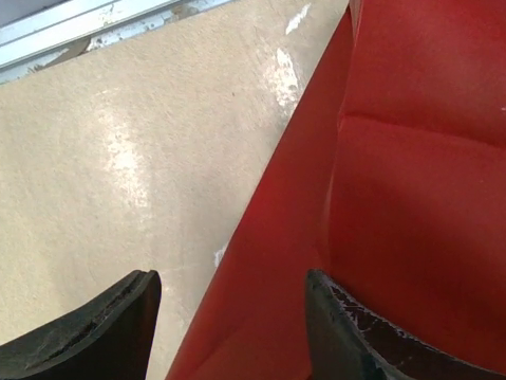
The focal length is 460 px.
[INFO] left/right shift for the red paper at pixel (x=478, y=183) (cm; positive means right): 8.9
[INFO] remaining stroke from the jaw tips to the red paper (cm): 3.4
